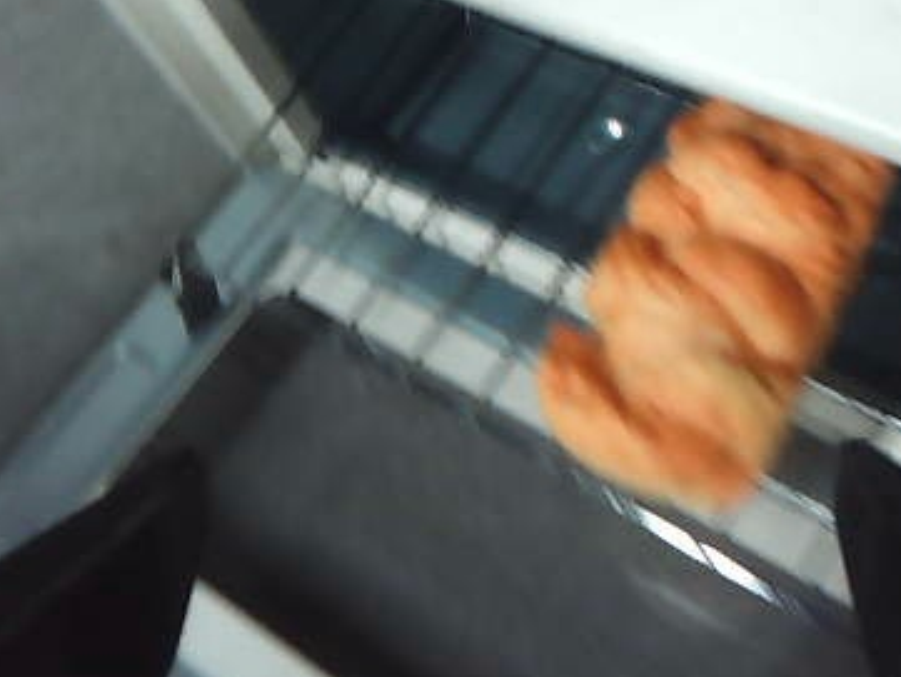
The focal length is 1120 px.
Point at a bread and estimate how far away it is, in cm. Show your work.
Location: (717, 291)
Edge pixels: (599, 256), (819, 352)
Size in pixels = sqrt((819 - 599)**2 + (352 - 256)**2) = 240 px
Actual size ~ 5.4 cm
Depth = focal length * actual size / size in pixels = 1120 * 5.4 / 240 = 25.2 cm
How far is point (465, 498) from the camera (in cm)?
37.0
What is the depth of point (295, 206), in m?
0.406
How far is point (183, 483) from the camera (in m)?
0.115
